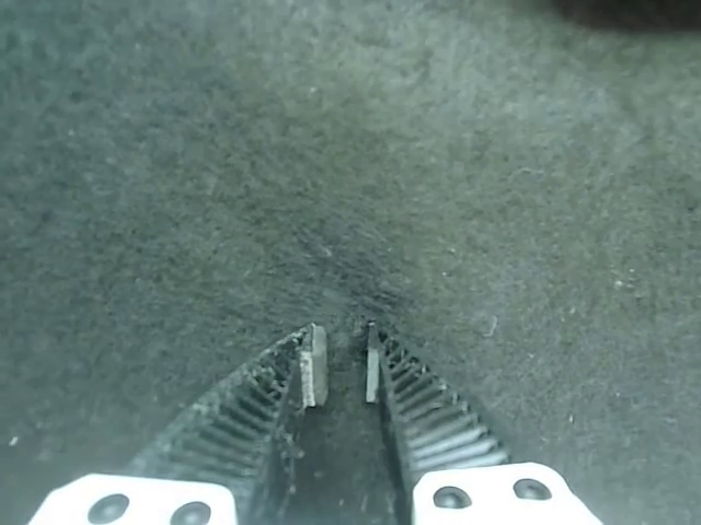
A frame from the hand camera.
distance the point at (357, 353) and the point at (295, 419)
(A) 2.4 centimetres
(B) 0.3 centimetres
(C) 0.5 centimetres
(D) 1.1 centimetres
(A) 2.4 centimetres
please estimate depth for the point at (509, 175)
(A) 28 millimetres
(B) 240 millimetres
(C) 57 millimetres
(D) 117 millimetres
(D) 117 millimetres
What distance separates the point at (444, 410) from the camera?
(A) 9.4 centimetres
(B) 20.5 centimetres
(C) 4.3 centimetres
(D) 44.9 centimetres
(A) 9.4 centimetres
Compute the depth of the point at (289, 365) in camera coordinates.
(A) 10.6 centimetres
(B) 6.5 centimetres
(A) 10.6 centimetres
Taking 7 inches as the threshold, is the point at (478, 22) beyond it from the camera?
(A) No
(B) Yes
(A) No
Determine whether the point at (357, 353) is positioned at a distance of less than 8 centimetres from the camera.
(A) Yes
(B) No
(B) No
